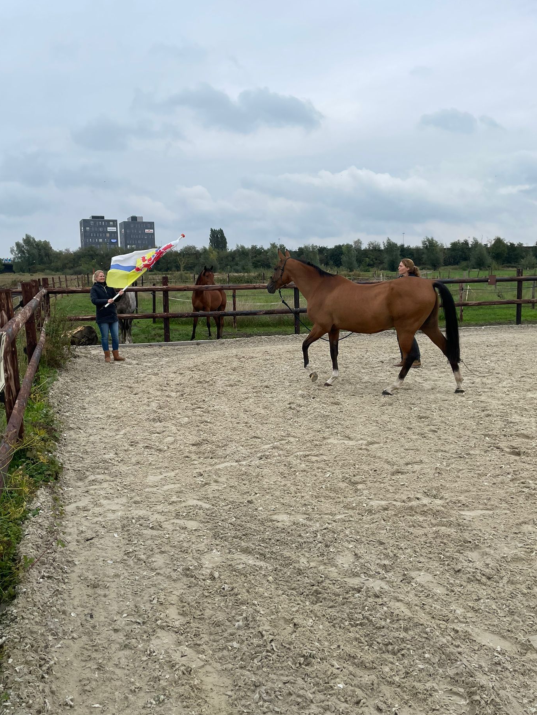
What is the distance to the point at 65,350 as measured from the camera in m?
8.59

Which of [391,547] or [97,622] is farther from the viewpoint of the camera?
[391,547]

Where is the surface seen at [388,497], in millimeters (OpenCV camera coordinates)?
(777, 905, 3688)

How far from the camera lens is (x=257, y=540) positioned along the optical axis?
10.3ft

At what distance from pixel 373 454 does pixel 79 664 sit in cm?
279

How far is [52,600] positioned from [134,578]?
0.38 meters

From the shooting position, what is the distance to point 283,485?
3.94 metres

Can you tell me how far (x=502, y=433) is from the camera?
4910mm

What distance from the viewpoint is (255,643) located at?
232 centimetres

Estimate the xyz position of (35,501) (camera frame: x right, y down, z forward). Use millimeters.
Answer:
(-1413, 876, 3479)

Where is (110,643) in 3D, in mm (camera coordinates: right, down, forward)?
(-641, 1165, 2336)

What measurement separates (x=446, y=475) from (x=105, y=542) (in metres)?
2.36

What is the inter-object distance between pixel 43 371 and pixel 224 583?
546cm

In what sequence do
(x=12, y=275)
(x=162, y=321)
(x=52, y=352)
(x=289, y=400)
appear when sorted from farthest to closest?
(x=12, y=275), (x=162, y=321), (x=52, y=352), (x=289, y=400)

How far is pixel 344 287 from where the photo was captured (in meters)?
6.85

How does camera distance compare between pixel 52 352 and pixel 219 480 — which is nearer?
pixel 219 480

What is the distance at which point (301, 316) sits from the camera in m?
13.7

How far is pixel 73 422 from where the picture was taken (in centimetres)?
553

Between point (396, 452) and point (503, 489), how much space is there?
927mm

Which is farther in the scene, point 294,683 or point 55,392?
point 55,392

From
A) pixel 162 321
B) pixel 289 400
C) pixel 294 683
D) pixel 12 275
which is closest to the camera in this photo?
pixel 294 683

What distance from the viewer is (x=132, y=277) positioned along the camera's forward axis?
842 cm

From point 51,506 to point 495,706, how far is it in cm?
265
